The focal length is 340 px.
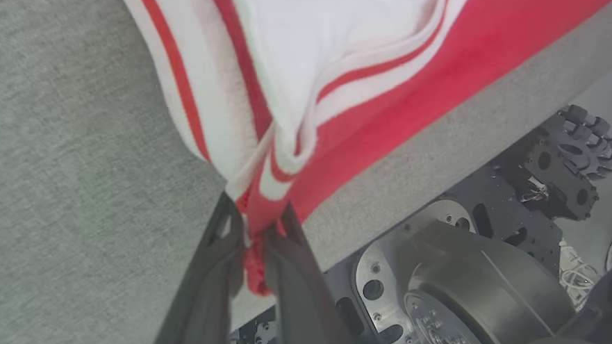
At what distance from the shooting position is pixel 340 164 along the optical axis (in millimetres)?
161

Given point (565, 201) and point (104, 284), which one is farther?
point (565, 201)

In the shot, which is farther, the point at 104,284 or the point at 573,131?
the point at 573,131

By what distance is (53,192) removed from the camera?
109 millimetres

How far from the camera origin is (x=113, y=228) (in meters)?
0.120

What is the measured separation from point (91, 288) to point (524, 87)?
0.794 ft

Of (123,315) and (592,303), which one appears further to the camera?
(592,303)

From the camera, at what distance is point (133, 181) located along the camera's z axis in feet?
0.390

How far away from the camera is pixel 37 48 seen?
9.8 cm

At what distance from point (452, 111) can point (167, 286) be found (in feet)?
0.547

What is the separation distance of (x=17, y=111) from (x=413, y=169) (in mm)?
179

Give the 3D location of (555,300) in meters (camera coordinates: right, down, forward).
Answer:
(0.219, 0.113, 0.318)

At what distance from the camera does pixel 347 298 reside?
438mm

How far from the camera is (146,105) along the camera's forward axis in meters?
0.114

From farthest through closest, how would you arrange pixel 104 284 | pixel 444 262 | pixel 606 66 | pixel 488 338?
pixel 444 262, pixel 488 338, pixel 606 66, pixel 104 284

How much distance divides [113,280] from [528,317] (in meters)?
0.338

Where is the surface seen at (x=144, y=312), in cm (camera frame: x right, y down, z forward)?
(-6.6, 5.8, 13.3)

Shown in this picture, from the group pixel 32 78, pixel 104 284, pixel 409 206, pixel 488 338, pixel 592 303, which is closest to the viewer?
pixel 32 78

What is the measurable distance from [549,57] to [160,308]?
0.805ft

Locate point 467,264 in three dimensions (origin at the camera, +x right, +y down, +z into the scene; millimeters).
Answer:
(163, 93, 364)

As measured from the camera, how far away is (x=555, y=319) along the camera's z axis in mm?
308

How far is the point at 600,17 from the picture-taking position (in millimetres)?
213

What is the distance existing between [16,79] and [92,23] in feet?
0.099
